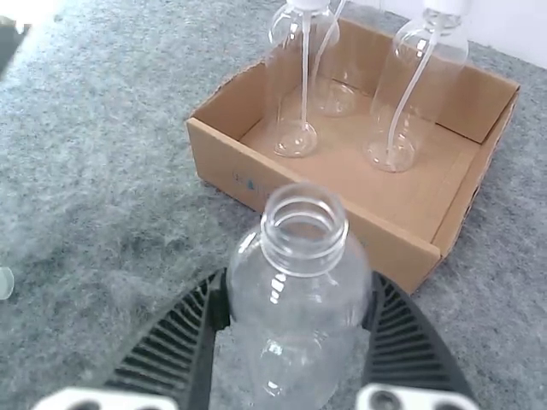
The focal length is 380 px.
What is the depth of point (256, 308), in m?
0.11
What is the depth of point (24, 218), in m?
0.24
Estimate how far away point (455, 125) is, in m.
0.30
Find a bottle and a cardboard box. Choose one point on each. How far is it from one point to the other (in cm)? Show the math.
Bottle: at (299, 279), depth ≈ 10.5 cm
Cardboard box: at (407, 215), depth ≈ 26.2 cm
Offset in the image plane ≈ 8.2 cm
Depth offset = 26.2 - 10.5 = 15.7 cm
Straight-line distance = √(offset in the image plane² + depth offset²) = √(8.2² + 15.7²) = 17.7 cm
